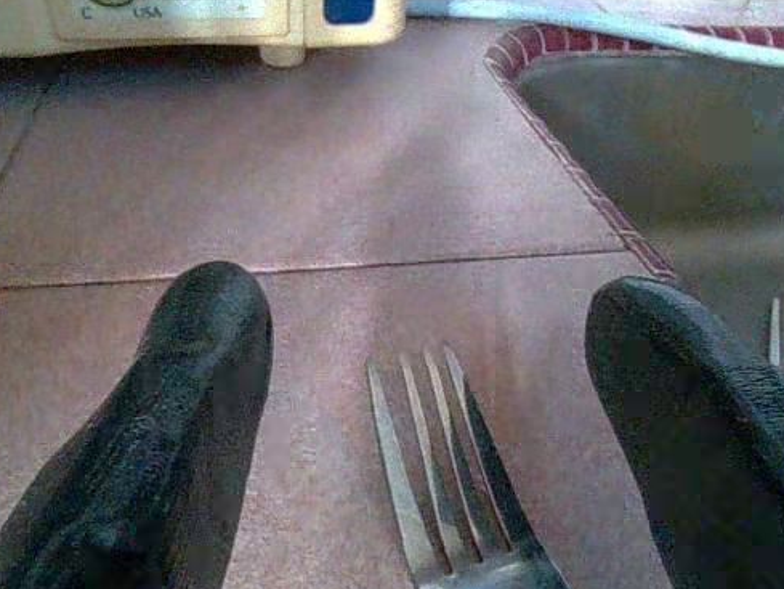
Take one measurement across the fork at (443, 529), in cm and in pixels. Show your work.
Real span ≈ 2.5 cm
Edge pixels: (402, 550), (515, 495)
Apparent span = √((515 - 402)² + (550 - 495)²) = 126 px
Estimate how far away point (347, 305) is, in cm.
16.5
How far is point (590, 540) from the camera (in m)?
0.123
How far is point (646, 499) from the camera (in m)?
0.088
